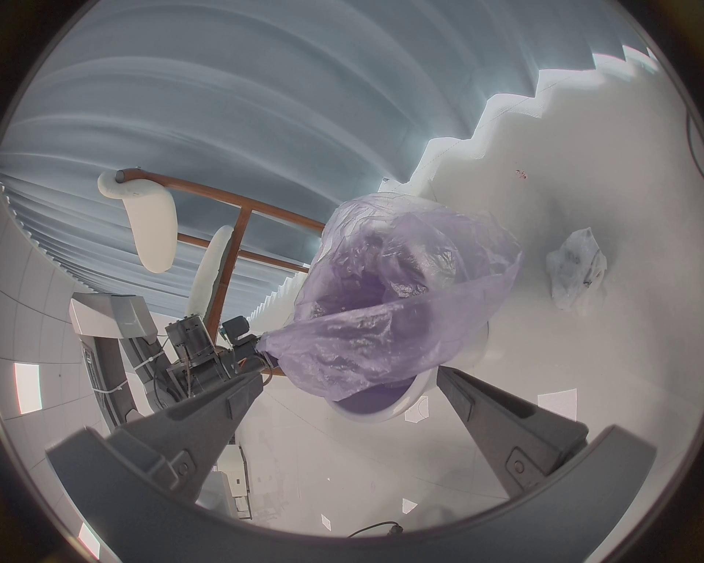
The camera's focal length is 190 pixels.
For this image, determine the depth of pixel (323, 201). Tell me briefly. Somewhere near 64.7 cm.
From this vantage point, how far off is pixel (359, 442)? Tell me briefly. Roughly 38.0 cm from the viewpoint.
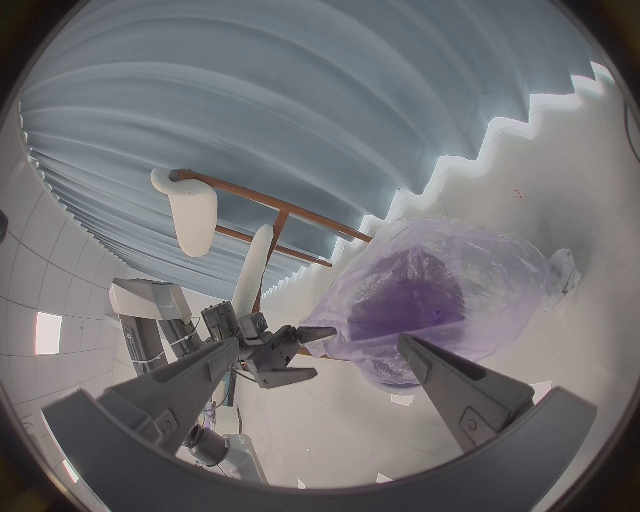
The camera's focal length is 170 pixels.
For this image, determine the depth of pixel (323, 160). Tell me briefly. Somewhere near 51.4 cm.
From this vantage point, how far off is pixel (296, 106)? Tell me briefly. Roughly 34.0 cm from the viewpoint.
